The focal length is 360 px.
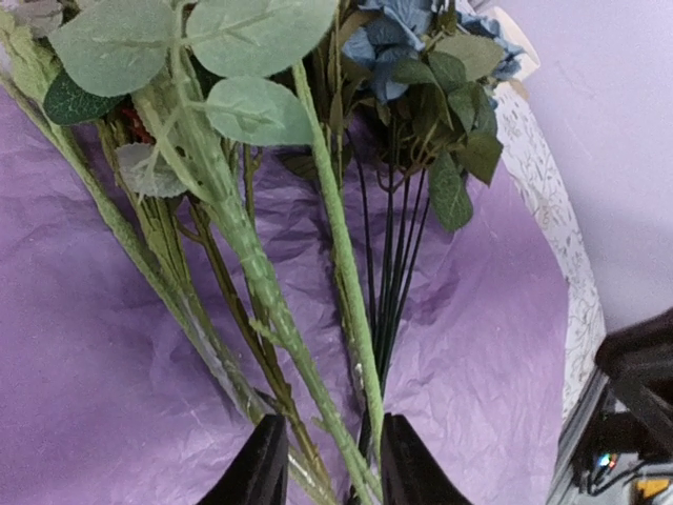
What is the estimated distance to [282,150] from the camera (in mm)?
198

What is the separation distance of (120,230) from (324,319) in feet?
0.36

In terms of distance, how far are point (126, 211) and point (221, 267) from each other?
0.175 ft

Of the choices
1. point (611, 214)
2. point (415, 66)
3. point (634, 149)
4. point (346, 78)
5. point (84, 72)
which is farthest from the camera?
point (611, 214)

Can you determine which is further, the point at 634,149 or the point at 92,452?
the point at 634,149

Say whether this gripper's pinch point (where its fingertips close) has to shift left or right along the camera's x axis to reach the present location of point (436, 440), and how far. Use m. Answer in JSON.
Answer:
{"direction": "right", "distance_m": 0.067}

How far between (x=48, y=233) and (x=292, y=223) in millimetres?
121

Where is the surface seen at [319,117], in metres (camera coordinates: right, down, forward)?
(-0.007, -0.066, 0.174)

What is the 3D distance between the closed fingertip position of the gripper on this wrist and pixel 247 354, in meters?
0.07

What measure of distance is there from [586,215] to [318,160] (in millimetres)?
586

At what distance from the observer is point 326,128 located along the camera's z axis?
177 millimetres

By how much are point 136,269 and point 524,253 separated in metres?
0.34

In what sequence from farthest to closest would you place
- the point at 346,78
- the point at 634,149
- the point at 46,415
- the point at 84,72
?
the point at 634,149, the point at 346,78, the point at 46,415, the point at 84,72

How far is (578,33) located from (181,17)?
689 mm

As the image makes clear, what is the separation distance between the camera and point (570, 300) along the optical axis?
39.7cm

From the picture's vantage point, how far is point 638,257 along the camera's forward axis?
1.507ft

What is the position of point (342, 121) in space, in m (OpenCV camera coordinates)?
(0.005, -0.065, 0.177)

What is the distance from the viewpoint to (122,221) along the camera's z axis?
13.5 cm

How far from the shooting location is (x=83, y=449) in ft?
0.34

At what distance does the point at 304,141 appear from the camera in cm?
10.1

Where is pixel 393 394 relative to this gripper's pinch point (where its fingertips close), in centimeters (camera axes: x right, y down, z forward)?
(3.5, 3.3, 10.1)

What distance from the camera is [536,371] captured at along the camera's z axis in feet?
0.97

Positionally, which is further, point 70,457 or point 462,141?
point 462,141

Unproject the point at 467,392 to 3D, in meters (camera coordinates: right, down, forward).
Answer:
(0.097, 0.104, 0.232)

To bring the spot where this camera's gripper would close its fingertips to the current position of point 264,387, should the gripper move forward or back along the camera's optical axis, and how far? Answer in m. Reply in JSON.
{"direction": "forward", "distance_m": 0.061}

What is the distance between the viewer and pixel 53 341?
0.11 meters
